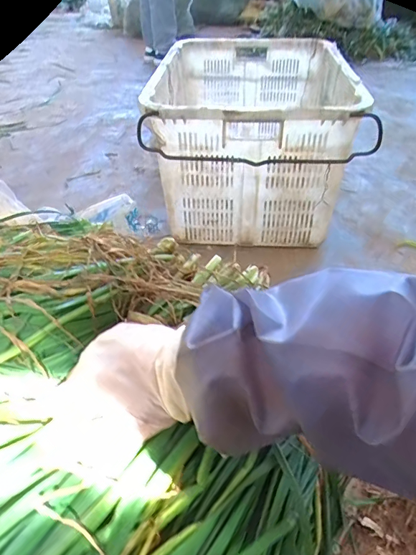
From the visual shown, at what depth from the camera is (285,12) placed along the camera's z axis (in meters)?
2.208

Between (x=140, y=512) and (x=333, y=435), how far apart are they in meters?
0.140

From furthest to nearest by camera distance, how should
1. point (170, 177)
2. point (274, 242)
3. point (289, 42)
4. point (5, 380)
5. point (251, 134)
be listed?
point (289, 42) → point (274, 242) → point (170, 177) → point (251, 134) → point (5, 380)

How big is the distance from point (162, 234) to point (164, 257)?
607 mm

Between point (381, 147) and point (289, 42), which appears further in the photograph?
point (381, 147)

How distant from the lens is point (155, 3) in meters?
2.080

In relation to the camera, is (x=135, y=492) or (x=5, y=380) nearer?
(x=135, y=492)

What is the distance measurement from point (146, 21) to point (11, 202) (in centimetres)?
175.8

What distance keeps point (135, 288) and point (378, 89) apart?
240.4cm

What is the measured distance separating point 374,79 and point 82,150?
5.516 feet

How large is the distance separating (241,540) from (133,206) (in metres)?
0.801

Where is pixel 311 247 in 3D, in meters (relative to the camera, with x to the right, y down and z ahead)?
(0.255, -0.075, 1.027)

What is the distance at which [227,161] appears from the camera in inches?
34.45

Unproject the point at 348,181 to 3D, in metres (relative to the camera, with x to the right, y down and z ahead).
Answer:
(0.420, -0.287, 1.254)

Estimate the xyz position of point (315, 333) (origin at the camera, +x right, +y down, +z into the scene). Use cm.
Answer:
(6.1, 3.2, 23.8)

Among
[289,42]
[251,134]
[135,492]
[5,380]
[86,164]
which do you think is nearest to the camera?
[135,492]

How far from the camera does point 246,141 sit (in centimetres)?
83.5

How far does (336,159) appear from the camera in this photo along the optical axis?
865 millimetres

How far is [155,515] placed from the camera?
0.287 metres

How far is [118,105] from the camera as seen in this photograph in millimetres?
1798

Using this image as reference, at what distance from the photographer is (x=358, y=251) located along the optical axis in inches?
42.04

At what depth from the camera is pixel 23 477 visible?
27.5 cm

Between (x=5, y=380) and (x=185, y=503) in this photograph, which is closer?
(x=185, y=503)
